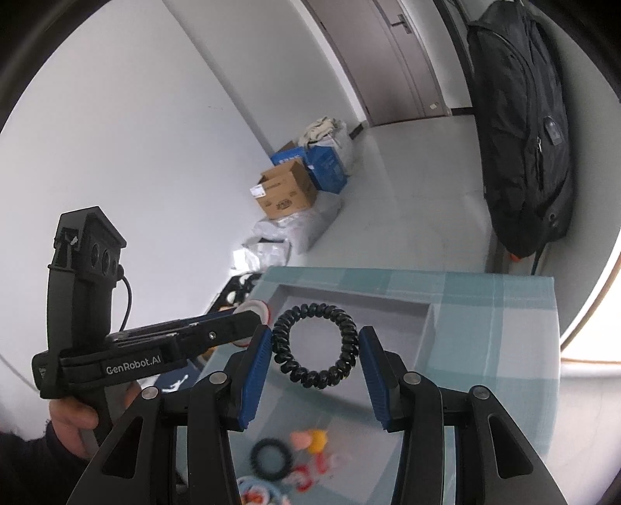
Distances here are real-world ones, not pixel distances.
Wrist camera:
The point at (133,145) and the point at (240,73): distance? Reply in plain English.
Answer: 0.779 m
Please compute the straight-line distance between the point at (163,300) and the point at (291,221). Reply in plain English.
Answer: It comes to 0.711 m.
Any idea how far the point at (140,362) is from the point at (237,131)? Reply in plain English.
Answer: Best guess: 1.296 m.
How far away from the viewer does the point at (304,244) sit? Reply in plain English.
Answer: I'd estimate 1.108 m.
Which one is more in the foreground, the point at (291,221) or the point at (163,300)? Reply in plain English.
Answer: Going with the point at (163,300).
